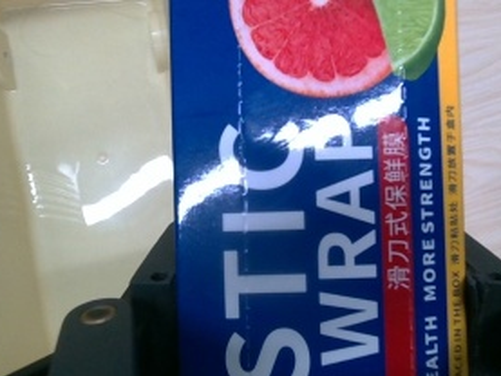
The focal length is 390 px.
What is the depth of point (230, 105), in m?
0.069
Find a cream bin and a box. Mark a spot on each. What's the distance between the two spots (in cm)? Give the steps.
Cream bin: pixel (69, 181), depth ≈ 34.3 cm
Box: pixel (311, 225), depth ≈ 7.0 cm
Difference across the image ≈ 18.6 cm
Depth difference = 34.3 - 7.0 = 27.3 cm
Distance = √(difference across the image² + depth difference²) = √(18.6² + 27.3²) = 33.0 cm
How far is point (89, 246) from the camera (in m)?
0.344
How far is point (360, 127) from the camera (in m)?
0.069
